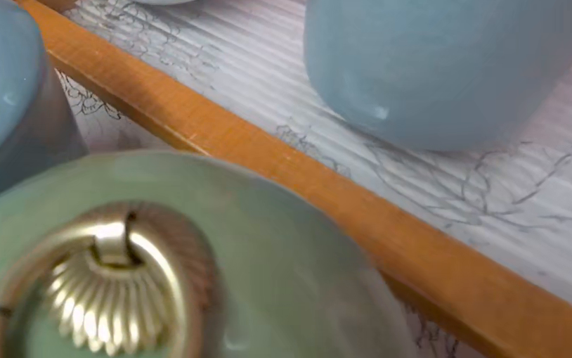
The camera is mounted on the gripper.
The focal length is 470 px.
<question>Okay, the surface at [453, 183] versus the surface at [170, 17]: which one's closer to the camera?</question>
<answer>The surface at [453, 183] is nearer the lens.</answer>
<question>From where this photo was taken, how far away is the surface at [129, 112] in inches?</question>
<answer>It's about 7.1in away.</answer>
<question>depth from camera for the surface at [564, 63]
Answer in inches.</question>
<answer>6.0in from the camera.</answer>
<question>So how far away from us is the surface at [87, 107] in this picture in inches?</question>
<answer>Close to 7.5in.</answer>
<question>As seen in the photo, which lies farther from the camera: the surface at [467, 228] or the surface at [248, 70]?</question>
<answer>The surface at [248, 70].</answer>
